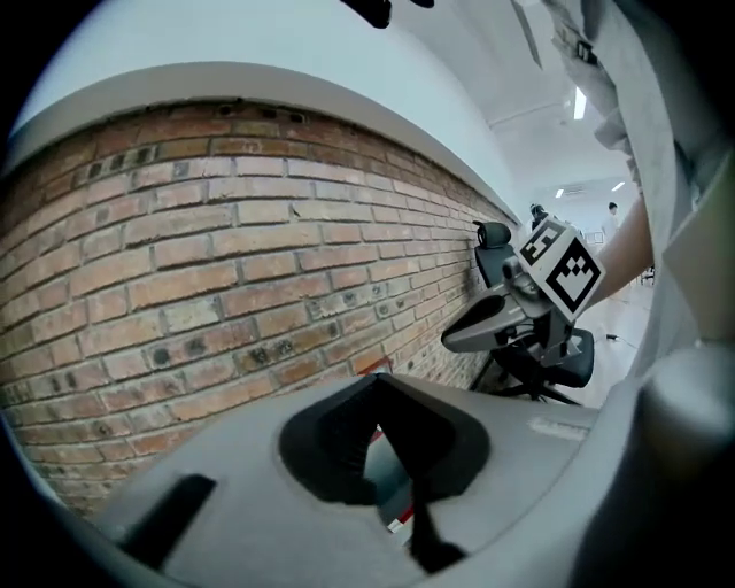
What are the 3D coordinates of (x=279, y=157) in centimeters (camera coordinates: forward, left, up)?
(32.7, 21.5, 32.4)

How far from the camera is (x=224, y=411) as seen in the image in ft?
0.84

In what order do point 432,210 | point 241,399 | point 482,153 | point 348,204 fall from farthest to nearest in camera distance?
point 482,153 → point 432,210 → point 348,204 → point 241,399

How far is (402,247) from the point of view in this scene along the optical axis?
58.4 cm

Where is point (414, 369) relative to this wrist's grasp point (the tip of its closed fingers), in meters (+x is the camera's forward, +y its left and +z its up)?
(0.517, -0.166, -0.247)

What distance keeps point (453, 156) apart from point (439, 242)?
0.41 m

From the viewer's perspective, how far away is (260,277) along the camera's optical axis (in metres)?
0.32

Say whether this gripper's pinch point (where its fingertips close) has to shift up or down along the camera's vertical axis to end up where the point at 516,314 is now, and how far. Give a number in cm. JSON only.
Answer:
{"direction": "up", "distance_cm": 3.0}

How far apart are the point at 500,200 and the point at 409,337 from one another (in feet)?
5.17

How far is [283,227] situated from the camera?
347 mm

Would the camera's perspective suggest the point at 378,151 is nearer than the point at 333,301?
No

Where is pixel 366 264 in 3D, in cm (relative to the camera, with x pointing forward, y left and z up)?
(49.4, 0.7, 7.9)

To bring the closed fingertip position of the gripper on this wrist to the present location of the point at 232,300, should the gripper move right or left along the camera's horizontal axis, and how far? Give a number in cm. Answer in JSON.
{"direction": "left", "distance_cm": 27.7}

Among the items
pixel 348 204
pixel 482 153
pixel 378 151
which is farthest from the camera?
pixel 482 153

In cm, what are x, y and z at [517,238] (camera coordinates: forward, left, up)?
(253.3, -272.2, 99.2)

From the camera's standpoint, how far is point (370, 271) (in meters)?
0.50

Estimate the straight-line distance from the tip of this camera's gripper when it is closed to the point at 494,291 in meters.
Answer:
0.19

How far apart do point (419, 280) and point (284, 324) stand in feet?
1.61

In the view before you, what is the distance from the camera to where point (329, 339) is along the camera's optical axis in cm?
41.8

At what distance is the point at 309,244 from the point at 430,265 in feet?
1.62

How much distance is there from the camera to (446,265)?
30.34 inches

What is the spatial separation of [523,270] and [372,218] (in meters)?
0.43

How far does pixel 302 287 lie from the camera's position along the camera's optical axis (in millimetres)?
379

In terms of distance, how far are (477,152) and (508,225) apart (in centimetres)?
161.7

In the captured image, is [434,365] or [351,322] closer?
[351,322]

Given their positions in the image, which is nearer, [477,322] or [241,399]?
[477,322]

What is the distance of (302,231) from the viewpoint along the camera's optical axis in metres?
0.38
